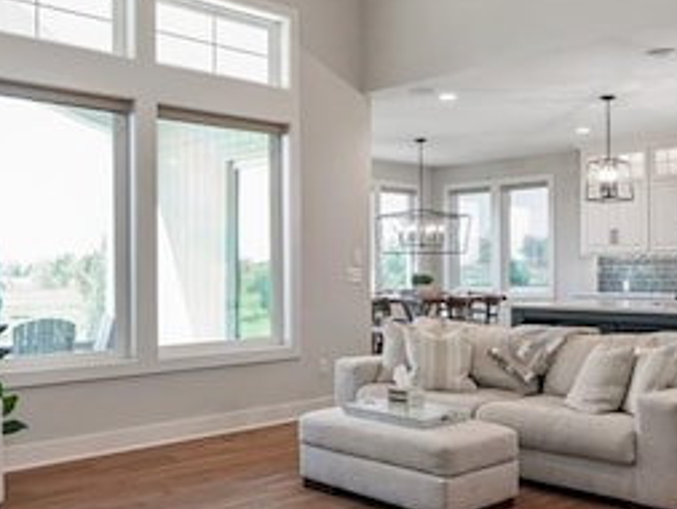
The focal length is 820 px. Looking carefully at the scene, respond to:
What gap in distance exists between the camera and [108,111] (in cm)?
538

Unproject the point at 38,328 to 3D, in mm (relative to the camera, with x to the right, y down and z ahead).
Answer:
(-1833, 453, 5107)

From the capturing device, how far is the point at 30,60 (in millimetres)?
4937

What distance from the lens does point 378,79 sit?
21.7 ft

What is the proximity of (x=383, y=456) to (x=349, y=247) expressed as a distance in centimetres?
297

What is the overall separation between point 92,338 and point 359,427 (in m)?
2.15

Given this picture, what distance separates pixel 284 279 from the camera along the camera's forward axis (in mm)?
6232

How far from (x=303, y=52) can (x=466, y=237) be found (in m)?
5.85

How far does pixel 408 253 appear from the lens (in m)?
11.6

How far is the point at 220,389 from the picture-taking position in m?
5.80

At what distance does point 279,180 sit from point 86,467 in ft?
8.25

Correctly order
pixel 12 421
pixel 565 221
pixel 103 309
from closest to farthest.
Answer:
pixel 12 421, pixel 103 309, pixel 565 221

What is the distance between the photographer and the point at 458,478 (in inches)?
143

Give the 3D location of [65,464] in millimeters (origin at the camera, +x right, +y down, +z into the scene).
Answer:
(-1604, 1242, 4903)

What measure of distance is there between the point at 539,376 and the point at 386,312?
4.72 metres

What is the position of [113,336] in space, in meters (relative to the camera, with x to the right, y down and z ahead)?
(-1.46, 0.53, 5.41)

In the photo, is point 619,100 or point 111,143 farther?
point 619,100

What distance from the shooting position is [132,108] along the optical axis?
17.8ft

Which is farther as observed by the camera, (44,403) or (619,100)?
(619,100)

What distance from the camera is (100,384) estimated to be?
5182 mm

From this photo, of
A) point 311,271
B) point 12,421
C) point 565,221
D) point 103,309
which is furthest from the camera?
point 565,221

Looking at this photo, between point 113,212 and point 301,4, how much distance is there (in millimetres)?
2222

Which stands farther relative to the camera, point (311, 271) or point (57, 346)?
point (311, 271)
